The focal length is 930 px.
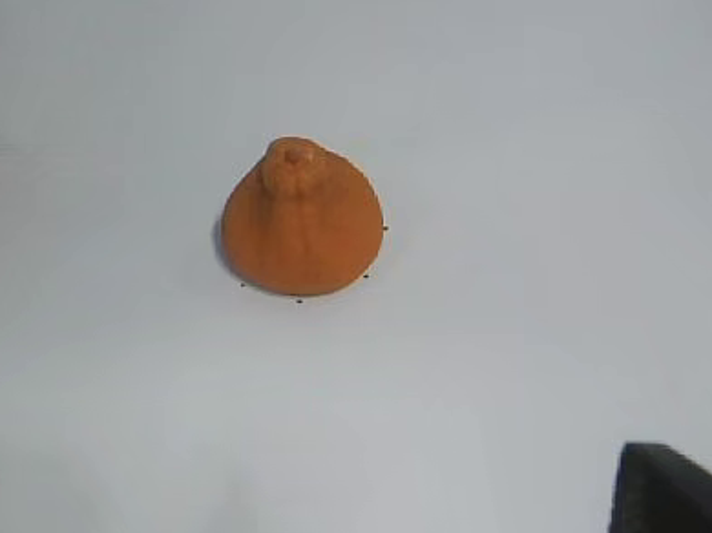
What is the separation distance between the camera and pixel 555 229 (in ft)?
1.659

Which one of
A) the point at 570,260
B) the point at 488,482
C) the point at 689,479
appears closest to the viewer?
the point at 689,479

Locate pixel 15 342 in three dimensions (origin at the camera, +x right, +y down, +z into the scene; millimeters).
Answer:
(-170, 38, 459)

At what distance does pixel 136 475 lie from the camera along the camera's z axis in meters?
0.408

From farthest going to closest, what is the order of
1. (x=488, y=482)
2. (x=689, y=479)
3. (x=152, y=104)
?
(x=152, y=104) → (x=488, y=482) → (x=689, y=479)

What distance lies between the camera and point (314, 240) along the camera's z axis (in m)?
0.454

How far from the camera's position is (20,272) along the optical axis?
1.614ft

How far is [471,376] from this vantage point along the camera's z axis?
441 mm

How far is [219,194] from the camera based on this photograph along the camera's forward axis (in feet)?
1.737

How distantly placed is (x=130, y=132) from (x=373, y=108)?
15.1 centimetres

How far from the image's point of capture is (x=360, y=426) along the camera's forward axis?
0.423 meters

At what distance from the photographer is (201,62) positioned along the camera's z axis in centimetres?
61.7

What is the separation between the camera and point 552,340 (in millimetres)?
454

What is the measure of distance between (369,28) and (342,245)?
23.4 cm

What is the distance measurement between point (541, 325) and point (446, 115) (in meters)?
0.168

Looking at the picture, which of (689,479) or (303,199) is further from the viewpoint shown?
(303,199)

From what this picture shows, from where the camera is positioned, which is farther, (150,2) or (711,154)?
(150,2)

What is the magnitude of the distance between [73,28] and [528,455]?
17.36 inches

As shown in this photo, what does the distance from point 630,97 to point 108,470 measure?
37.5cm

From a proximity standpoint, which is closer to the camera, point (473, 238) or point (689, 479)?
point (689, 479)

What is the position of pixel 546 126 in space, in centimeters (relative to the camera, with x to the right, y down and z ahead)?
(11.2, -8.3, 56.4)

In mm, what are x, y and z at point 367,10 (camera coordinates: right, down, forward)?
(8, -179, 656)

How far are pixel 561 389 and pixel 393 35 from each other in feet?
0.973
